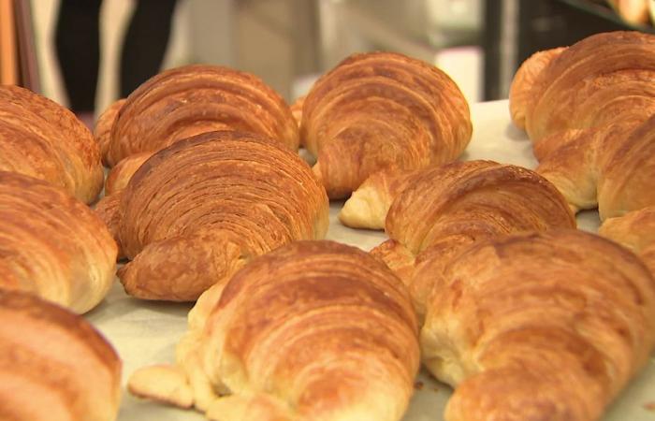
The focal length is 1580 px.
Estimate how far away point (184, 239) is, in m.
0.717
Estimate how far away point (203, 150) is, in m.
0.753
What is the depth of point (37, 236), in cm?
69.0
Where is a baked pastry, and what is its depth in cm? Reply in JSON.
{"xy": [213, 211], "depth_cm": 73.4}
